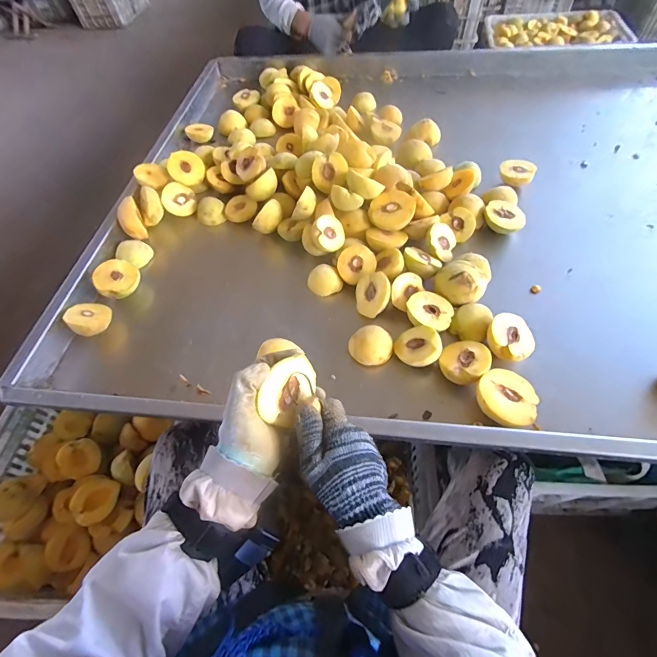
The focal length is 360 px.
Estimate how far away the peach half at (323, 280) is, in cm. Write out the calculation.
Opposite edges: (316, 266), (334, 294)
Real size ≈ 5.9 cm
Size in pixels = sqrt((334 - 316)^2 + (294 - 266)^2) = 33 px
Distance = focal length * real size / size in pixels = 360 * 5.9 / 33 = 64.4 cm
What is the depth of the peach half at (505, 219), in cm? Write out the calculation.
Opposite edges: (484, 217), (525, 217)
Real size ≈ 7.8 cm
Size in pixels = 525 - 484 = 41 px
Distance = focal length * real size / size in pixels = 360 * 7.8 / 41 = 68.5 cm
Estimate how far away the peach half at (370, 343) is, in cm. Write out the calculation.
Opposite edges: (347, 346), (392, 346)
Real size ≈ 6.9 cm
Size in pixels = 392 - 347 = 45 px
Distance = focal length * real size / size in pixels = 360 * 6.9 / 45 = 55.2 cm
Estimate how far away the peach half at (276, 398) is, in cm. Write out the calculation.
Opposite edges: (307, 358), (263, 421)
Real size ≈ 7.9 cm
Size in pixels = sqrt((307 - 263)^2 + (421 - 358)^2) = 77 px
Distance = focal length * real size / size in pixels = 360 * 7.9 / 77 = 36.9 cm
